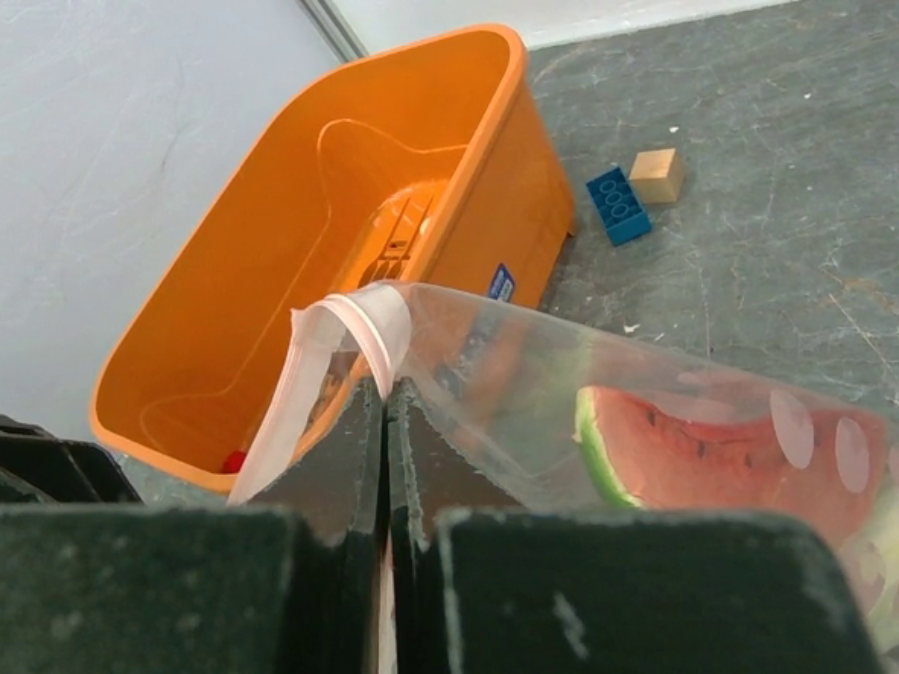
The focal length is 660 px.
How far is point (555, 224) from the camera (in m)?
0.503
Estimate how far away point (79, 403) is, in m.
0.768
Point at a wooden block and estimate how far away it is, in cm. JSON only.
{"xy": [659, 165], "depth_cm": 49.6}
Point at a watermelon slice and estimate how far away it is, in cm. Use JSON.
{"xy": [793, 461], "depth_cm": 26.8}
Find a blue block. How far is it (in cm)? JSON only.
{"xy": [622, 215], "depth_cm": 50.0}
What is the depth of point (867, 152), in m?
0.438
